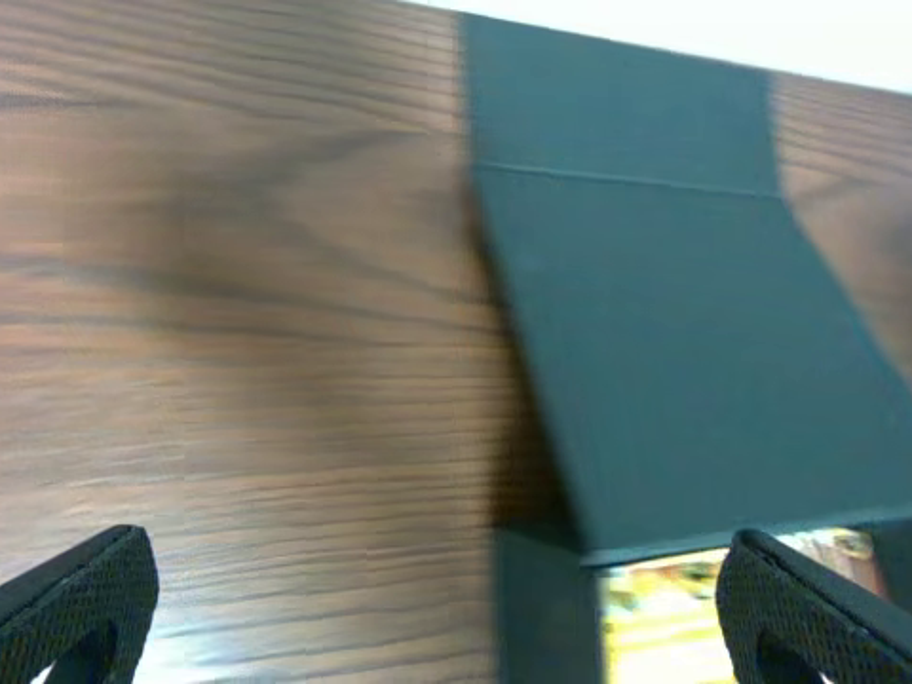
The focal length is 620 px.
How far is the lid at (734, 415) displaced sideways from the gripper fingers? [mm]
Answer: 119 mm to the right
Question for the scene: gripper goes 200 mm ahead in its facing direction — is the lid at (734, 415) still beyond it? Return a boolean.
Answer: false
